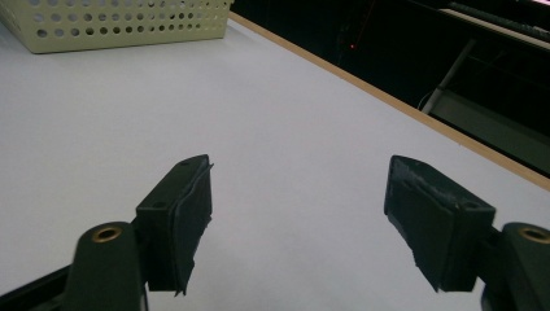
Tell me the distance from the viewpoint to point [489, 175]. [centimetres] 33.7 cm.
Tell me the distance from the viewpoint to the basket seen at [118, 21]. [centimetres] 33.7 cm.
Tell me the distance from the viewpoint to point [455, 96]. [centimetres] 153.7 cm.
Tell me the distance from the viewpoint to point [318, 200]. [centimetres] 23.5 cm.
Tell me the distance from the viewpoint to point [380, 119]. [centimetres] 37.9 cm.
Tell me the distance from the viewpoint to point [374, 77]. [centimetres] 190.5 cm.
